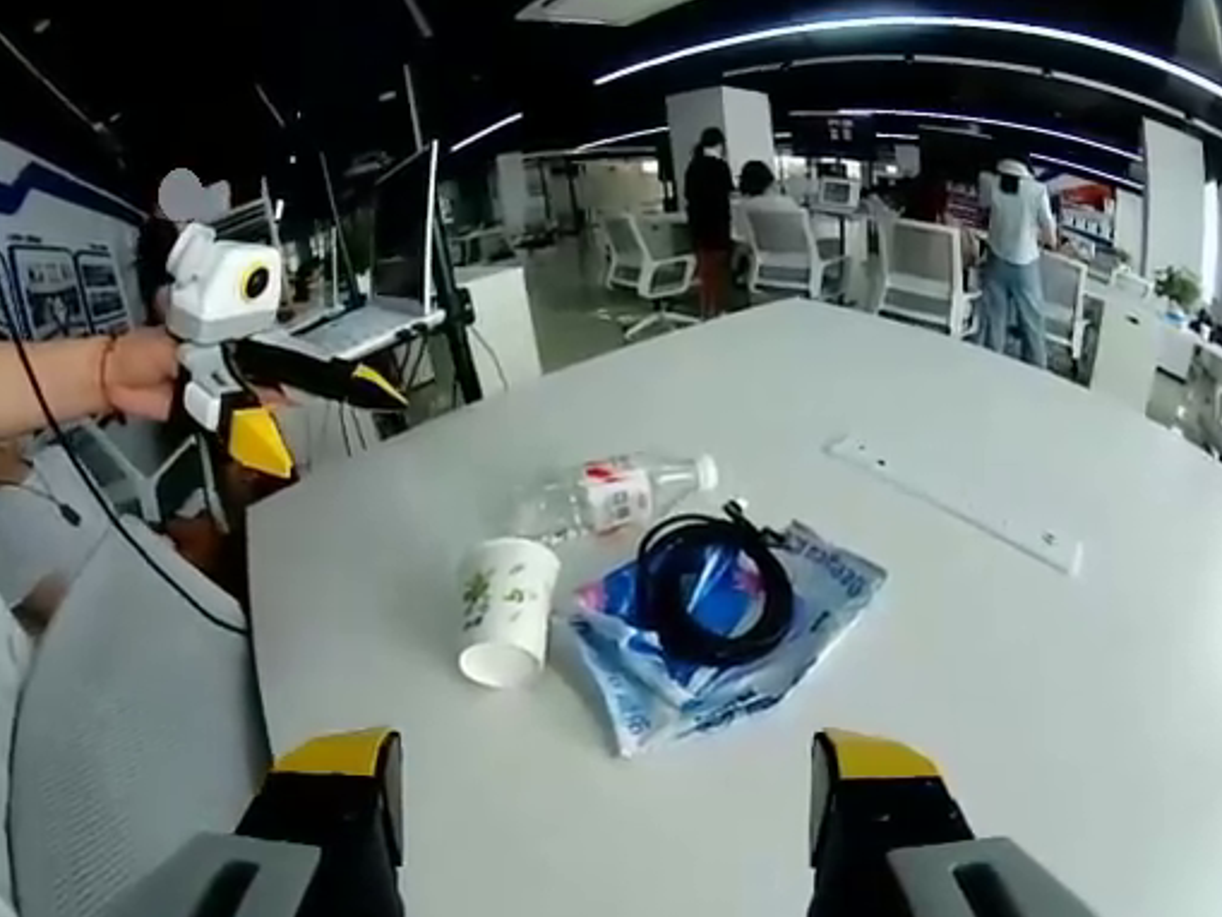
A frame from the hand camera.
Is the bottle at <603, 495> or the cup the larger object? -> The bottle is the larger one.
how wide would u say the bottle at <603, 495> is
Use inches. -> Probably around 2.2 inches.
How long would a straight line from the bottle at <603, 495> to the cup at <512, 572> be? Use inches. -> Looks like 4.6 inches.
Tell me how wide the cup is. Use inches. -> Approximately 2.1 inches.
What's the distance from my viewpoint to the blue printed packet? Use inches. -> Somewhere near 10.8 inches.
